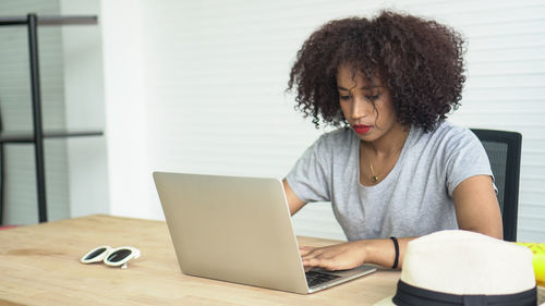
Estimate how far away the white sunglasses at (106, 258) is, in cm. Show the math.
Edges: (83, 256), (138, 257)
True size: about 13.8 cm
Size in pixels = sqrt((138 - 83)^2 + (257 - 256)^2) = 55 px
Focal length: about 670 px
Distance from the camera = focal length * true size / size in pixels = 670 * 13.8 / 55 = 168.1 cm
